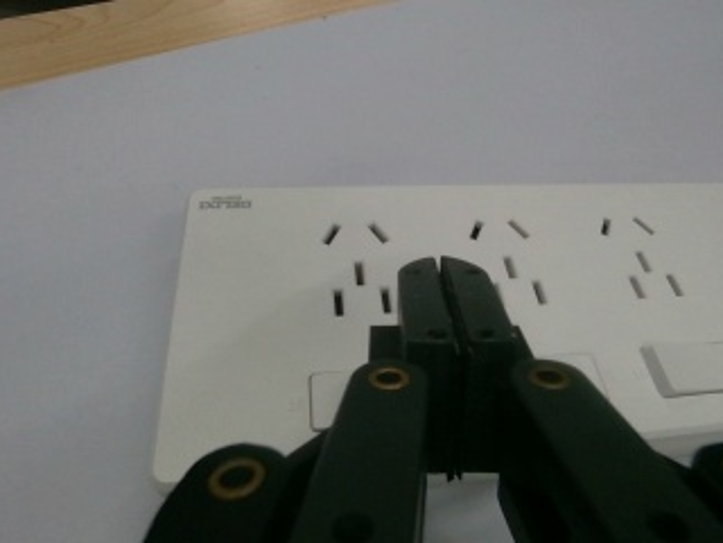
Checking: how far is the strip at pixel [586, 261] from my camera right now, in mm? about 144mm
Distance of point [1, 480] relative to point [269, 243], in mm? about 86mm
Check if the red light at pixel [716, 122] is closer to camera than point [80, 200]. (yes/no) can't see any red light
